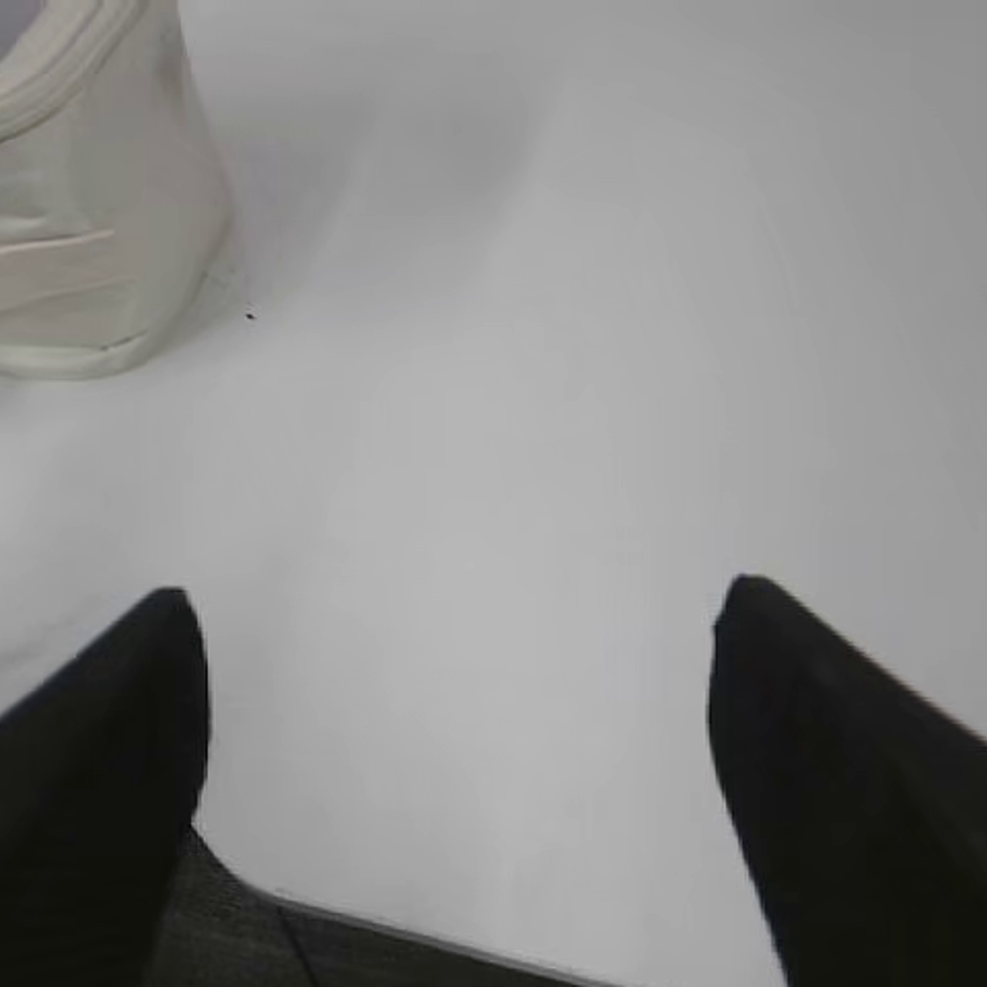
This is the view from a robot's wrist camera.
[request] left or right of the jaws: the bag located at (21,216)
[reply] Hmm, left.
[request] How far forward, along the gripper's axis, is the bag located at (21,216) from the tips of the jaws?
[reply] Around 0.243 meters to go.
